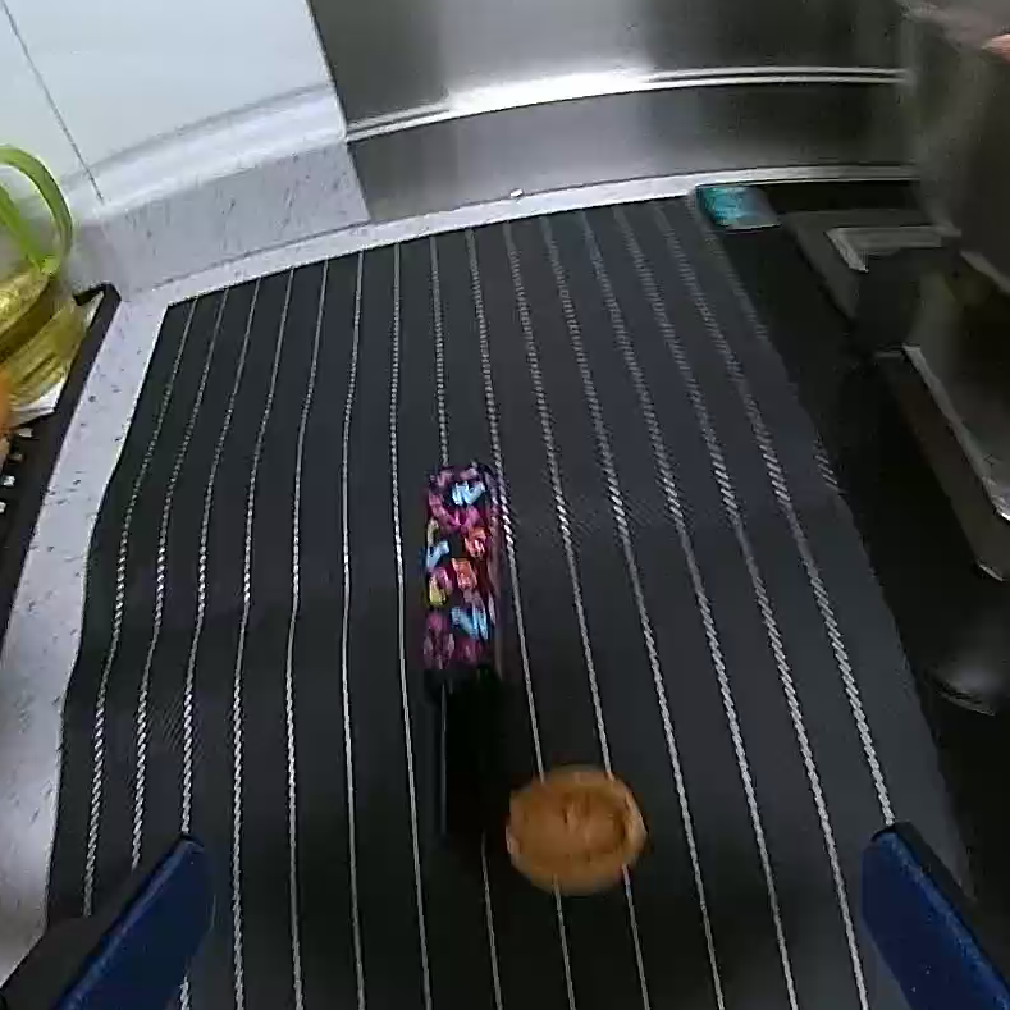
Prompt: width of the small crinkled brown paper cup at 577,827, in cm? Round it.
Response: The true width of the small crinkled brown paper cup at 577,827 is 4 centimetres.

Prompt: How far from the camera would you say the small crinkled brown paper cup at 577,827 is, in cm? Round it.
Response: From the lens, the small crinkled brown paper cup at 577,827 is about 21 centimetres away.

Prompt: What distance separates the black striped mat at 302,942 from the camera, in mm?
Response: The camera sees the black striped mat at 302,942 at a depth of 219 millimetres.

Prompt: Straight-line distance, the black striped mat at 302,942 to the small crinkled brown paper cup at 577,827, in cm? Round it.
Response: A string stretched from the black striped mat at 302,942 to the small crinkled brown paper cup at 577,827 would measure 9 centimetres.

